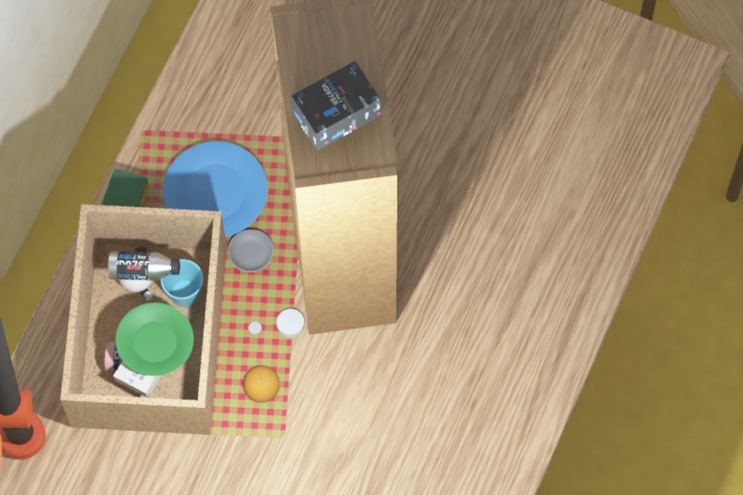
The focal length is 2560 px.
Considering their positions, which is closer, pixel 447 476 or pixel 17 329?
pixel 447 476

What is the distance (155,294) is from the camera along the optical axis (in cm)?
485.0

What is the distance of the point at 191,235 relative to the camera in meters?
4.818

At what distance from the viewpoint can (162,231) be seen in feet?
15.773

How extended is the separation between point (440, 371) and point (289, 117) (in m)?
0.799

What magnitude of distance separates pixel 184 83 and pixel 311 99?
3.049ft

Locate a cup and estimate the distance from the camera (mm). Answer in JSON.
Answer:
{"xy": [184, 284], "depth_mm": 4852}

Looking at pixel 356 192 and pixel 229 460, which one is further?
pixel 229 460

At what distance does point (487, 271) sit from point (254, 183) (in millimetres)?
481

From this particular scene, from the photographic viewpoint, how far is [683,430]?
5.382 m

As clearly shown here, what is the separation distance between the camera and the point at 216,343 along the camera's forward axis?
4.771 m

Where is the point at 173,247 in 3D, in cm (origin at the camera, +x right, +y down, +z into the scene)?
(-37.7, -0.1, 488.1)

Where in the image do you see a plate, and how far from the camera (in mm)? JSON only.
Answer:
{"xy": [217, 183], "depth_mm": 4929}

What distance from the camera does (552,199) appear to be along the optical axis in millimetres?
4917

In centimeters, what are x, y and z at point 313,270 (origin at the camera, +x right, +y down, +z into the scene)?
(-10.3, 4.0, 450.3)

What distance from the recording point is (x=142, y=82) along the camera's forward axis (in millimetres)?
5678

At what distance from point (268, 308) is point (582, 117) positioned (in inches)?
28.44

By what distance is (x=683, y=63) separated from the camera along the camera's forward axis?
5.019 m

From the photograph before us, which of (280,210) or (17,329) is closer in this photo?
(280,210)
